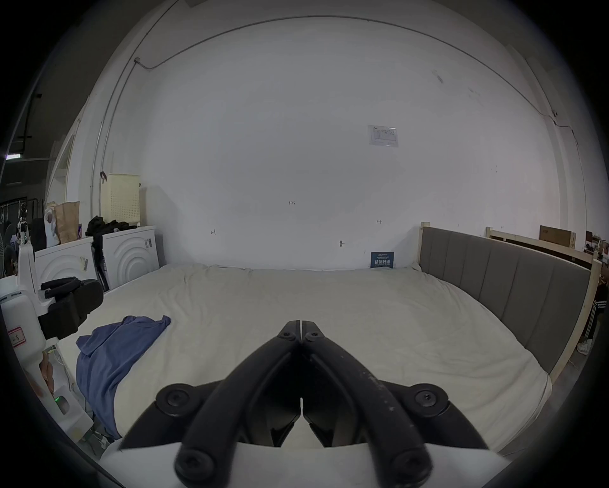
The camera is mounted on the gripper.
> What's the z-distance of pixel (x=169, y=197) from the camera?
130.1 cm
> How far is pixel (x=397, y=128) from where the picture was taken?
105.3 cm
> What is the distance between the camera and pixel (x=344, y=274)?
109.6 cm
> Camera distance of pixel (x=284, y=219)?
124.7 cm
> distance from pixel (x=257, y=177) to pixel (x=344, y=274)?
90.1 cm
> Depth estimate for pixel (x=257, y=177), please.
121.1 cm
